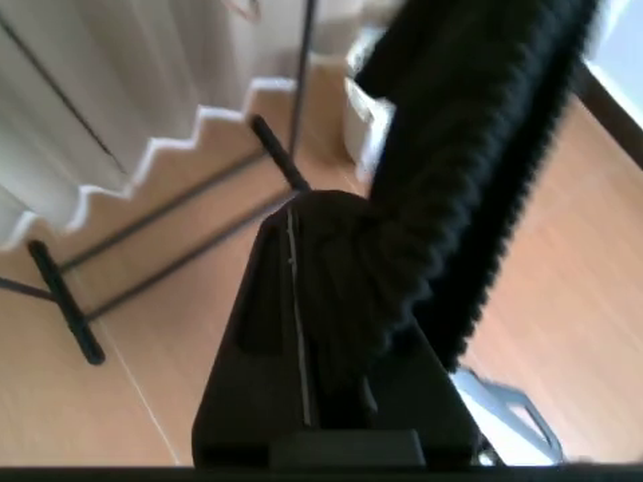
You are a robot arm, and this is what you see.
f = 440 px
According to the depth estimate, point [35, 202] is 41.3 in from the camera.
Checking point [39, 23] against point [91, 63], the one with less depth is point [39, 23].
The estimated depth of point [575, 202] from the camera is 55.6 in.
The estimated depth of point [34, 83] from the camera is 29.6 in.
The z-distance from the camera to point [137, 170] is 49.5 in.
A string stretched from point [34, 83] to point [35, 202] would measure 16.0 in.
